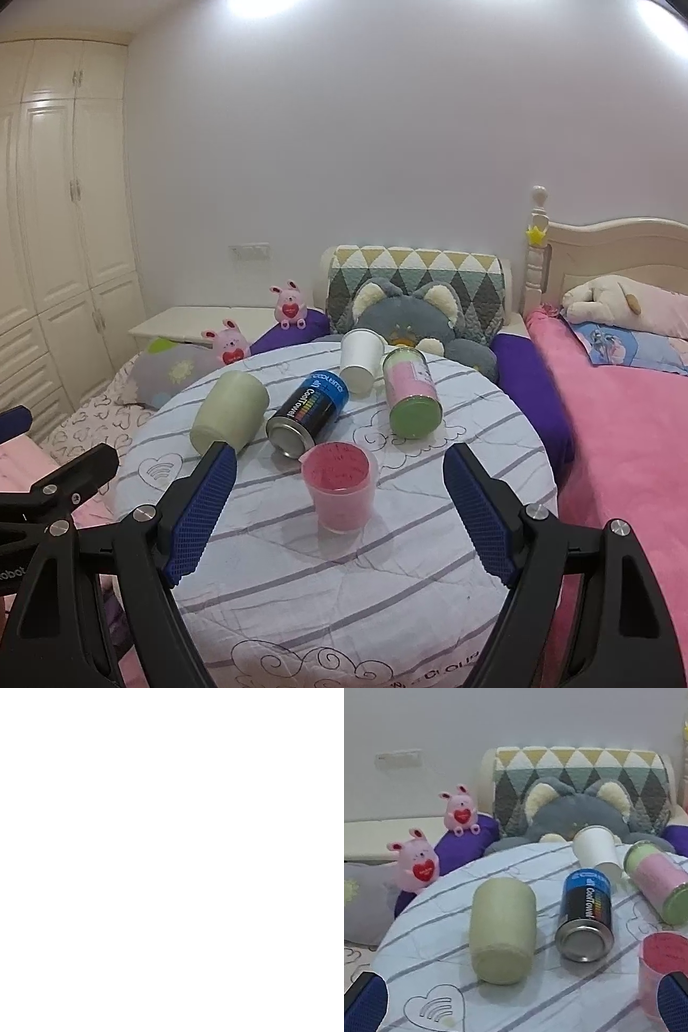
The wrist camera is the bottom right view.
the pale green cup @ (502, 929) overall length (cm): 12.1
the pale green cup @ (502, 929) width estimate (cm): 7.2
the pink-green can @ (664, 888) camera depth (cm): 38.8
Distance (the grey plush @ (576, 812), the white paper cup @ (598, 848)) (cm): 58.2
